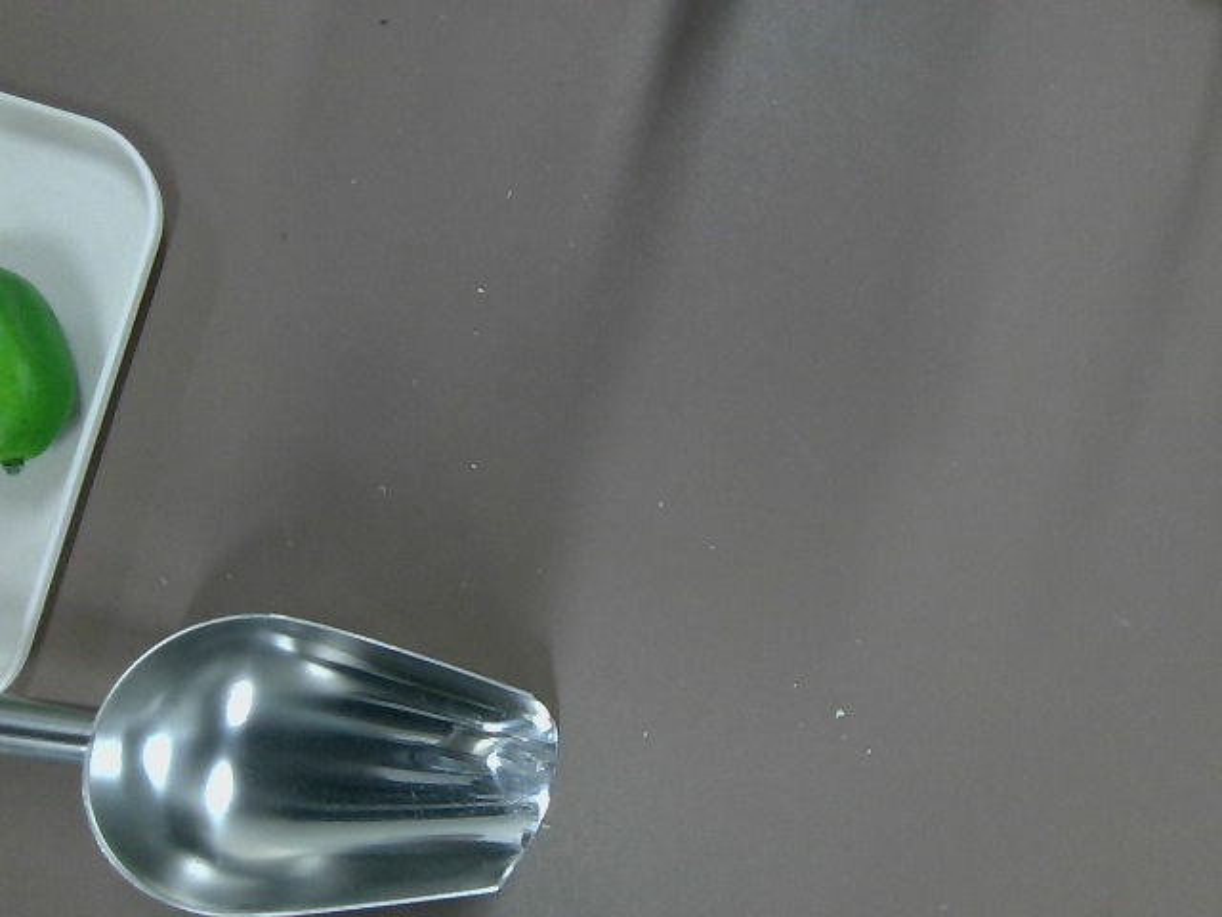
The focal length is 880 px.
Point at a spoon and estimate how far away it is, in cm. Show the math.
Position in the image: (287, 765)
Edges: (84, 766), (554, 766)
Apparent size = 554 - 84 = 470 px
Physical size: about 15.0 cm
Depth = focal length * physical size / apparent size = 880 * 15.0 / 470 = 28.1 cm
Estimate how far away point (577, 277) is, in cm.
32.3
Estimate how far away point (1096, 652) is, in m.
0.323
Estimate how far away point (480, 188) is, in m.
0.323
